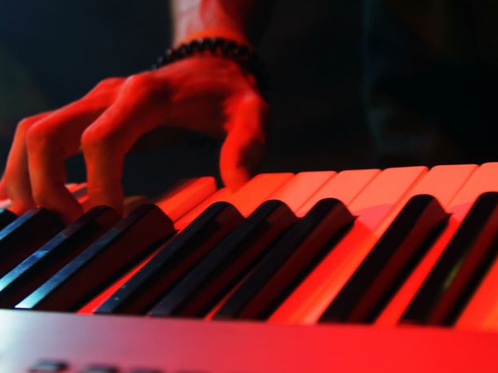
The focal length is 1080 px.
* **the beaded bracelet depth estimate (cm):** 69
* **the black key at column 102, row 261 depth (cm):** 47
